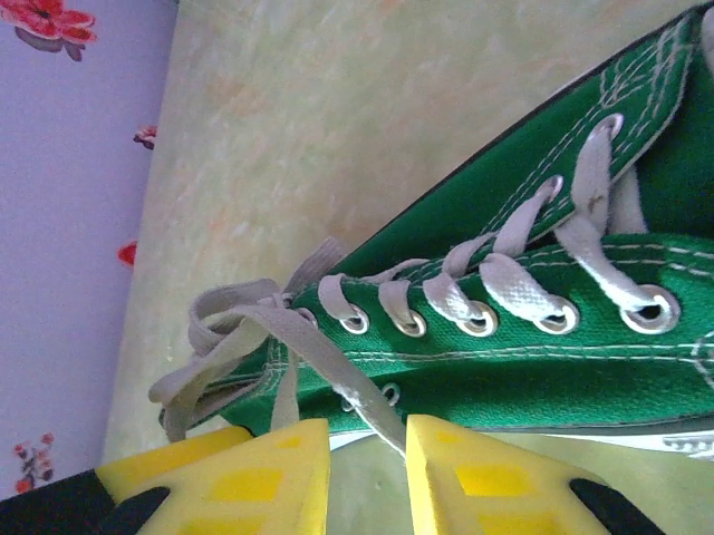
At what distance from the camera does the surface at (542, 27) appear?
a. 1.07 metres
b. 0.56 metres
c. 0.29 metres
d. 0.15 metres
d. 0.15 metres
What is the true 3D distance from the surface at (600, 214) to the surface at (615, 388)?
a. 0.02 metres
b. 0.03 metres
b. 0.03 metres
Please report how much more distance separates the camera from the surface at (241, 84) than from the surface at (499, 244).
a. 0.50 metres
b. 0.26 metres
b. 0.26 metres
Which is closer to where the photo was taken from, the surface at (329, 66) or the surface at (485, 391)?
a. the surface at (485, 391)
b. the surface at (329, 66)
a. the surface at (485, 391)
